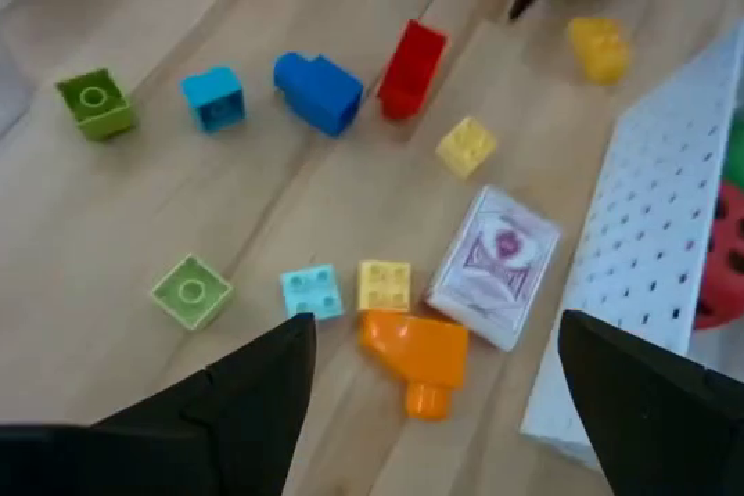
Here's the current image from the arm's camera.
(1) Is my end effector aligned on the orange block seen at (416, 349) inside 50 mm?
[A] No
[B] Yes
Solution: [A]
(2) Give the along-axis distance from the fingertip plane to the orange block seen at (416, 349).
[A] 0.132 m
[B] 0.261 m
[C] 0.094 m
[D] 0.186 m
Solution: [A]
